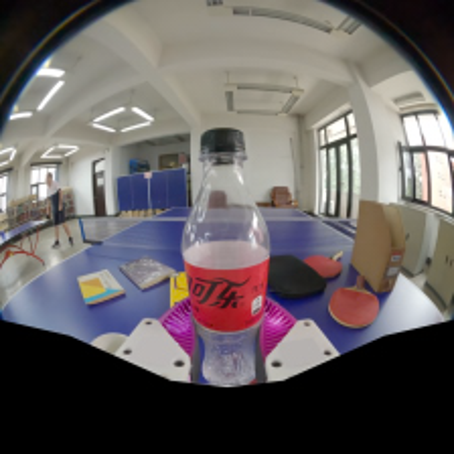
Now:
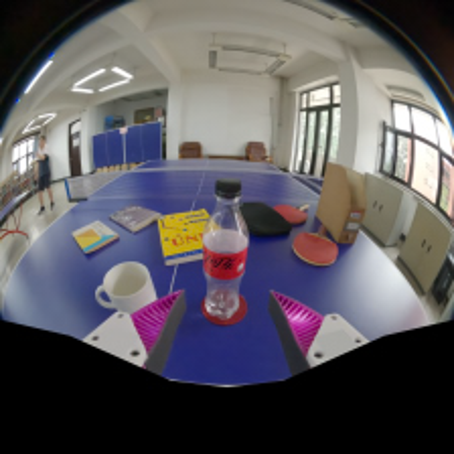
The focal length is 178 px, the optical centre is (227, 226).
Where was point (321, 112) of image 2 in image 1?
[339, 147]
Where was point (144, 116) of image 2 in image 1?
[169, 162]
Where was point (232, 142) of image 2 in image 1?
[256, 189]
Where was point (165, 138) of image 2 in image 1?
[190, 185]
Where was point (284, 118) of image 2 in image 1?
[305, 159]
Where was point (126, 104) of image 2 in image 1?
[150, 148]
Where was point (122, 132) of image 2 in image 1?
[147, 177]
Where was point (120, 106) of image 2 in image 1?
[144, 150]
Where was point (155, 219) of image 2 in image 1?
[167, 277]
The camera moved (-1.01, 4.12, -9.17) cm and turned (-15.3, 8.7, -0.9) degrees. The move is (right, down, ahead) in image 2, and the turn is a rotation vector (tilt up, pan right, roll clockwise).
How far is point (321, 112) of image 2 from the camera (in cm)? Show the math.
Match in image 1: (339, 147)
Lens distortion: too large to triangulate
Estimated depth ~ 351.3 cm
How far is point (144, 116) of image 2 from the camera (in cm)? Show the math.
Match in image 1: (169, 162)
Lens distortion: too large to triangulate
Estimated depth ~ 622.8 cm
